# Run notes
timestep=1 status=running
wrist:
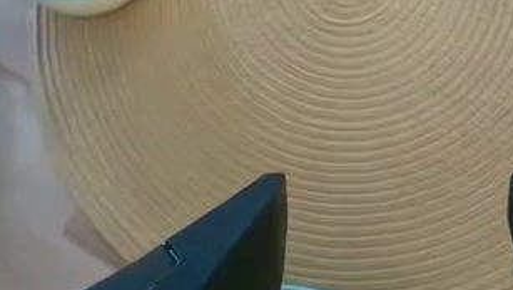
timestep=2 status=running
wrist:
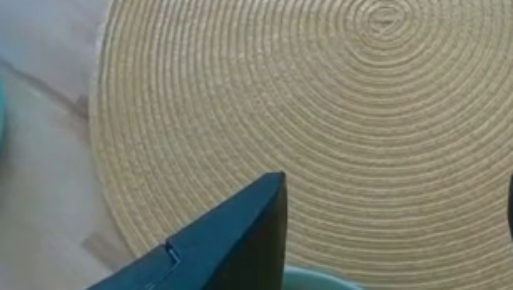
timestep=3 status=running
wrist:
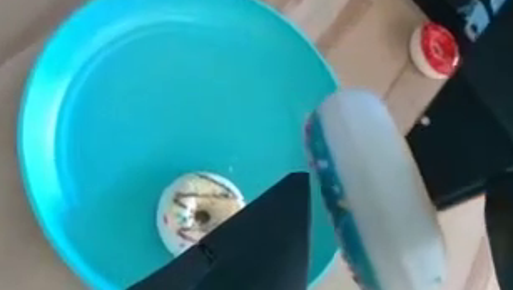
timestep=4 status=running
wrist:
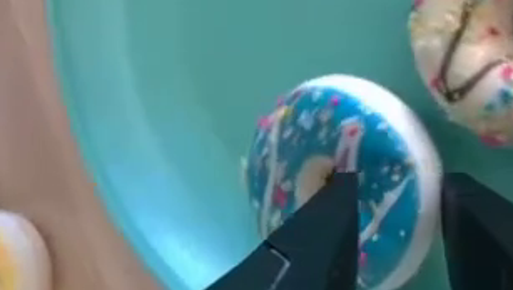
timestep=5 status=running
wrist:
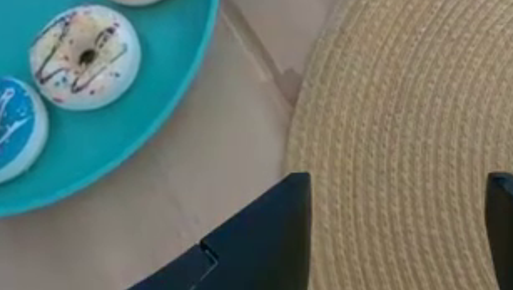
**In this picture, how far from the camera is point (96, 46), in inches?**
Roughly 10.1 inches from the viewpoint.

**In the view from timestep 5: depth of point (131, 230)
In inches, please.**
That's 10.0 inches.

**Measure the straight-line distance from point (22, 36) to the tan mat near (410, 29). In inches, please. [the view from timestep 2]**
I get 9.9 inches.

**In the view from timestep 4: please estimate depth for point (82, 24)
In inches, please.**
Maybe 6.5 inches.

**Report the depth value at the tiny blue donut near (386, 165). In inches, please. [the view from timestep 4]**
I'd say 4.2 inches.

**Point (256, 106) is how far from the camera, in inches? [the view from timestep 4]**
Somewhere near 5.8 inches.

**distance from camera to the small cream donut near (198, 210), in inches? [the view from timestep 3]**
11.7 inches.

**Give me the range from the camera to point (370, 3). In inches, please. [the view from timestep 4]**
It's about 4.9 inches away.

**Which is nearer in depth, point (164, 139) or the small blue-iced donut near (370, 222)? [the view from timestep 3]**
Looks like the small blue-iced donut near (370, 222).

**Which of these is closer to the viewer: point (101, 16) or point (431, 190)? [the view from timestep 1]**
Point (431, 190) is closer.

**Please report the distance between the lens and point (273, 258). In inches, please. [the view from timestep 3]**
Around 3.0 inches.

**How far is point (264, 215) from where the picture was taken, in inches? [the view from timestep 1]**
Maybe 3.4 inches.

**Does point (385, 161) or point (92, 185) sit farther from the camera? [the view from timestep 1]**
Looks like point (92, 185).

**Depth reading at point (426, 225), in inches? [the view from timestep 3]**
About 4.2 inches from the camera.

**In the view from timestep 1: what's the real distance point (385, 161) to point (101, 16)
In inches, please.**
~7.0 inches

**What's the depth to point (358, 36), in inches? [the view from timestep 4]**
It's roughly 5.0 inches from the lens.

